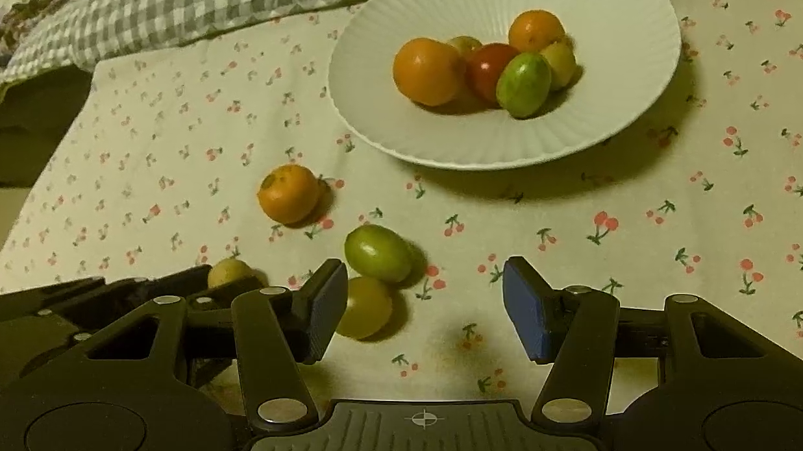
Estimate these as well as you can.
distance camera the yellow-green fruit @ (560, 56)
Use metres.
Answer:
~0.261 m
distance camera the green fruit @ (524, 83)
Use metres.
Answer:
~0.246 m
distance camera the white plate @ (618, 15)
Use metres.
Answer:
~0.281 m
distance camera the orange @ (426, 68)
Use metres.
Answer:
~0.258 m
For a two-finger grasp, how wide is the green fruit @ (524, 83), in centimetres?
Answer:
~2.7 cm
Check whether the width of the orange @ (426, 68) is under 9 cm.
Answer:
yep
